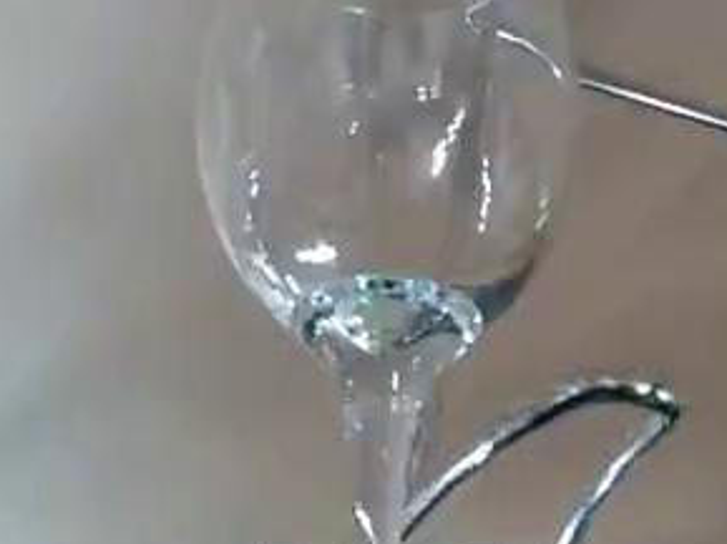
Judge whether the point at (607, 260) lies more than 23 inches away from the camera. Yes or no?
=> no
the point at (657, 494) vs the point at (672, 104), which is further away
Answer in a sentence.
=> Between the point at (657, 494) and the point at (672, 104), the one lying at greater depth is the point at (657, 494).
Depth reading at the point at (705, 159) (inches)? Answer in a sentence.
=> In camera coordinates, the point at (705, 159) has a depth of 16.0 inches.
